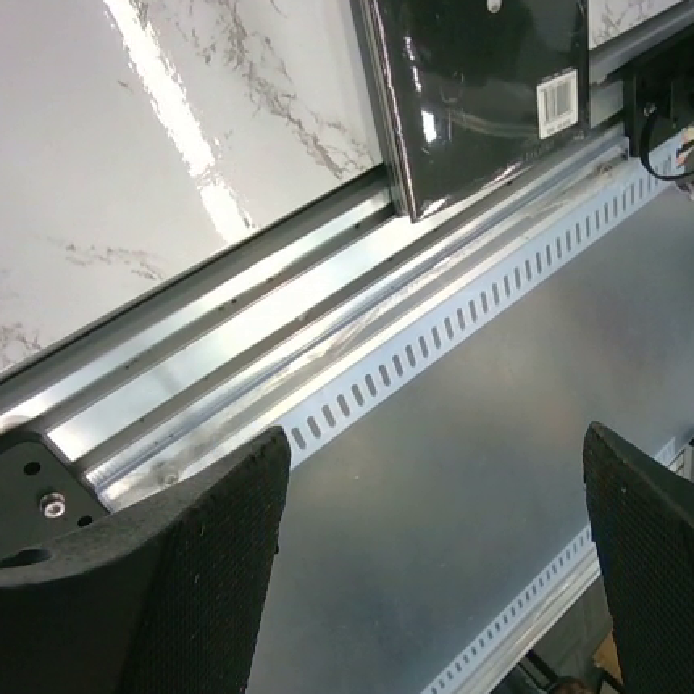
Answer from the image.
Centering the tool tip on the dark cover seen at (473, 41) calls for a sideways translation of 0.02 metres right.
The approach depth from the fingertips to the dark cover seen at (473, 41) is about 0.24 metres.
